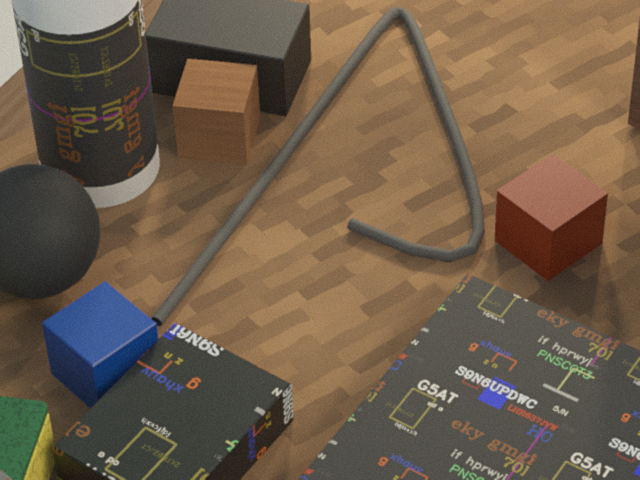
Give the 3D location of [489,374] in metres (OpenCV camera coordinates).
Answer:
(0.079, 0.063, 0.951)

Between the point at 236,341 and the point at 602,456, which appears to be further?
the point at 236,341

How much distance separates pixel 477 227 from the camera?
1.038 m

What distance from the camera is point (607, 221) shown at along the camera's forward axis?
3.438 feet

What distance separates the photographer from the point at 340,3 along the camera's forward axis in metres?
1.175

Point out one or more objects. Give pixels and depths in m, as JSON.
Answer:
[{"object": "box", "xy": [233, 40], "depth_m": 1.091}, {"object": "ball", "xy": [44, 231], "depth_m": 0.974}]

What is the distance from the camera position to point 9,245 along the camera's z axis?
0.974 m

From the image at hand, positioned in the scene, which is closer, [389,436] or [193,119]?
[389,436]

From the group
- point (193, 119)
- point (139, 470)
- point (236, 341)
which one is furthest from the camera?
point (193, 119)

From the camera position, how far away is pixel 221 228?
1.043 m

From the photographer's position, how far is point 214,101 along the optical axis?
1.063 meters

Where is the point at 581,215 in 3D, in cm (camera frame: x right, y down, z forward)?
(12.9, -1.2, 100.5)

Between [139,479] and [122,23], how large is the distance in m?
0.228

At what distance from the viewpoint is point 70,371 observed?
0.963 meters

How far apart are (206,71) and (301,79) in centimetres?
6.8

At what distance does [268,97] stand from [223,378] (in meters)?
0.213

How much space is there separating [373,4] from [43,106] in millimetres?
238

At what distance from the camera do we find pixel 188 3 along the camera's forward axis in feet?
3.653
